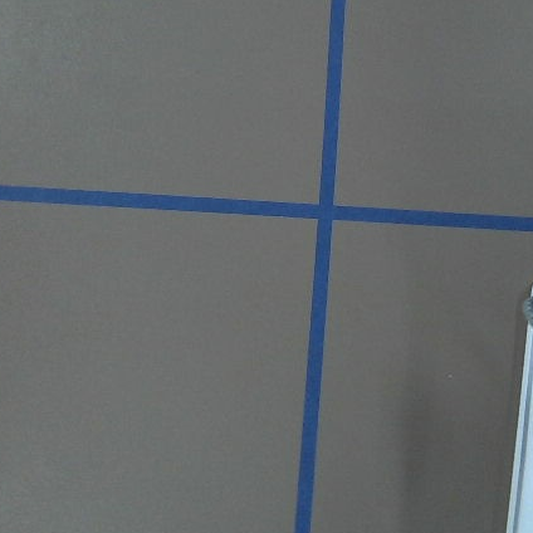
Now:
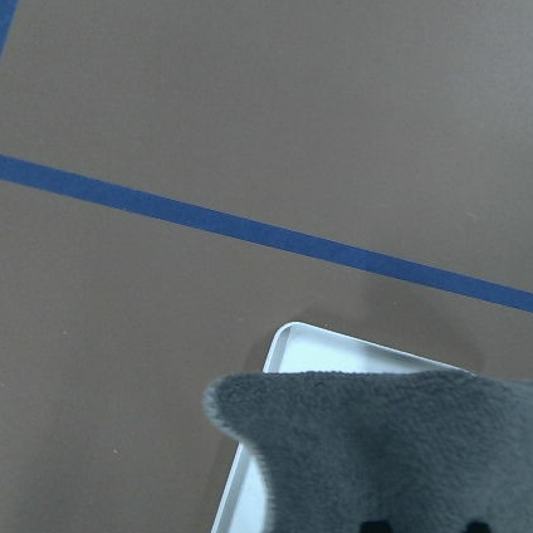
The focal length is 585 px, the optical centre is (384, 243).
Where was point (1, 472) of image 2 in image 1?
[389, 394]
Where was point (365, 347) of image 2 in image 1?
out of view
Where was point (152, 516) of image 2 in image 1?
[480, 413]
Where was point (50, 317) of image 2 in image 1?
[397, 298]
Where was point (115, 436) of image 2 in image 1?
[448, 366]
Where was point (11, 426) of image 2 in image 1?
[389, 366]
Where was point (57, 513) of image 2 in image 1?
[425, 417]
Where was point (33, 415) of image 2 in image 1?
[399, 358]
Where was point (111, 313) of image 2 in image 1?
[430, 290]
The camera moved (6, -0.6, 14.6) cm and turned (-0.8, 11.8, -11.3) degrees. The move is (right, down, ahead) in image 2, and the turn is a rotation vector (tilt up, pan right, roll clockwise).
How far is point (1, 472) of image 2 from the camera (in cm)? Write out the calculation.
Match in image 1: (389, 394)
Lens distortion: small
Corrected for the turn = (389, 394) rotated by (0.8, -11.8, 11.3) degrees = (238, 375)
Parallax in x = 238 - 1 = 237 px
Pixels from centre = 238 - 384 = -146 px
Depth = (focal length × move right - pixels from centre × move ahead) / parallax = (585 × 6 - (-146) × 14.6) / 237 = (3510 - (-2131.6)) / 237 = 5641.6 / 237 = 23.8 cm
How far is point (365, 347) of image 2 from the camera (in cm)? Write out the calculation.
Match in image 1: out of view, so can't triangulate
Estimated depth ≈ 28.0 cm
